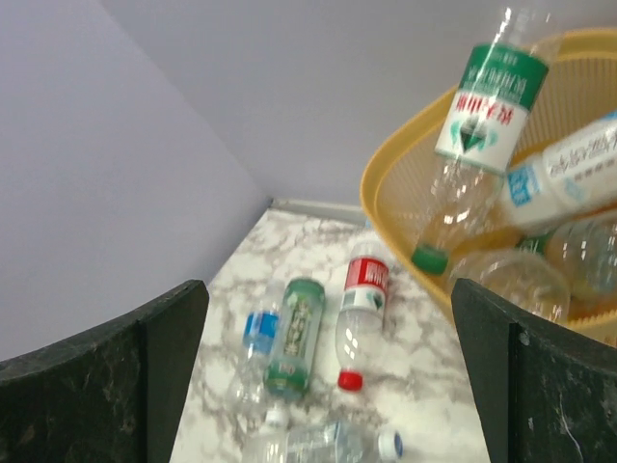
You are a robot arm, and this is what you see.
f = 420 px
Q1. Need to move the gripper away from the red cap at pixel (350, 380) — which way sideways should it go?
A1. left

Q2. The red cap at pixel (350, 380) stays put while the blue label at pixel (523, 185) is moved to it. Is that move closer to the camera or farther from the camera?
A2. farther

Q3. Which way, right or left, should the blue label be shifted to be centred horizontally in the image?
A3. left

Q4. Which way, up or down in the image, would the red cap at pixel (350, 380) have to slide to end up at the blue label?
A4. up

